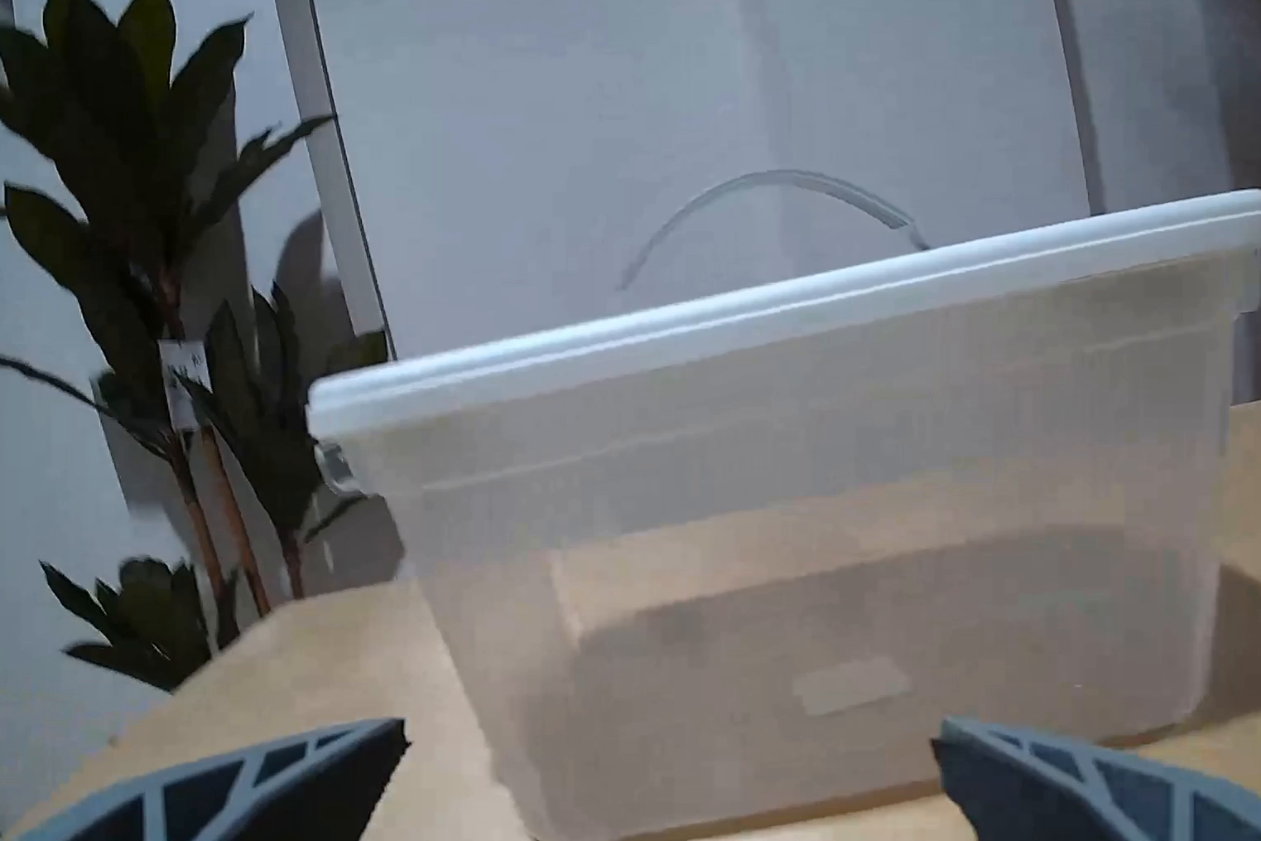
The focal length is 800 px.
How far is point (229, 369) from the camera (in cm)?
117.2
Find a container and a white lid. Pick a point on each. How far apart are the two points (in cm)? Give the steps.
Container: pixel (726, 540), depth ~ 22.5 cm
White lid: pixel (535, 364), depth ~ 19.7 cm
Difference across the image ~ 6.6 cm
Depth difference = 22.5 - 19.7 = 2.8 cm
Straight-line distance = sqrt(difference across the image**2 + depth difference**2) = sqrt(6.6**2 + 2.8**2) = 7.2 cm
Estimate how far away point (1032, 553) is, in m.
0.231
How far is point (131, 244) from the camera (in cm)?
102.8
